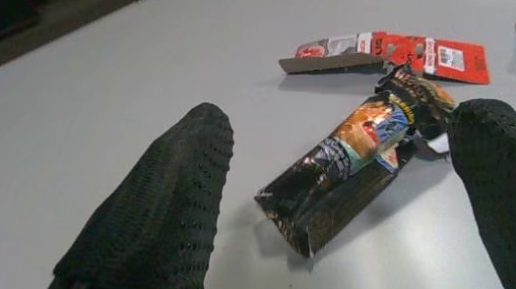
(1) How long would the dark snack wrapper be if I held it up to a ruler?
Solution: The longest visible dimension of the dark snack wrapper is 113 mm.
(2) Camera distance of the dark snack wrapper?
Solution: The depth of the dark snack wrapper is 183 mm.
